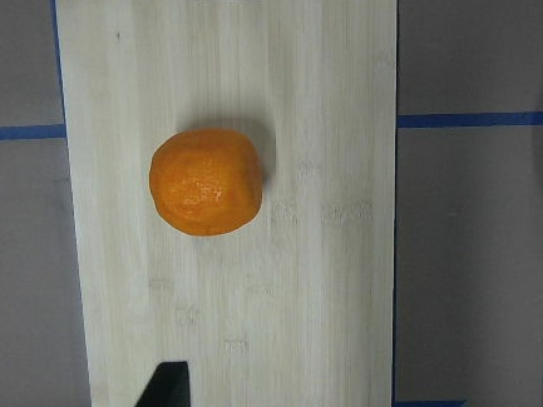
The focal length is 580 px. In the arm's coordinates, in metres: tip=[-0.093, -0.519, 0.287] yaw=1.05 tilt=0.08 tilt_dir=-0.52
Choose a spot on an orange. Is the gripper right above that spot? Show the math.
Orange: pixel (207, 182)
Where the gripper would land: (333, 177)
Gap right in the picture ≈ -0.080 m
Gap up in the picture ≈ 0.012 m
Picture right, in the arm's axes = (cos(yaw), sin(yaw)) = (cos(1.05), sin(1.05)) = (0.498, 0.867)
Picture up, in the arm's axes = (-sin(yaw), cos(yaw)) = (-0.867, 0.498)
Move = gap right × picture right + gap up × picture up = -0.080 × (0.498, 0.867) + 0.012 × (-0.867, 0.498) = (-0.050, -0.063) m
Goal = tip + move = (-0.093, -0.519) + (-0.050, -0.063) = (-0.143, -0.582) m
Distance to move = √((-0.050)² + (-0.063)²) = 0.080 m
Lined up (within 0.02 m)? 0.080 ≥ 0.02, so no
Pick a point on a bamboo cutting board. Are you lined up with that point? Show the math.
Bamboo cutting board: pixel (314, 279)
Where the gripper would land: (333, 177)
Gap right in the picture ≈ -0.015 m
Gap up in the picture ≈ -0.080 m
Picture right, in the arm's axes = (cos(yaw), sin(yaw)) = (cos(1.05), sin(1.05)) = (0.498, 0.867)
Picture up, in the arm's axes = (-sin(yaw), cos(yaw)) = (-0.867, 0.498)
Move = gap right × picture right + gap up × picture up = -0.015 × (0.498, 0.867) + (-0.080) × (-0.867, 0.498) = (0.062, -0.053) m
Goal = tip + move = (-0.093, -0.519) + (0.062, -0.053) = (-0.031, -0.572) m
Distance to move = √(0.062² + (-0.053)²) = 0.082 m
Lined up (within 0.02 m)? 0.082 ≥ 0.02, so no
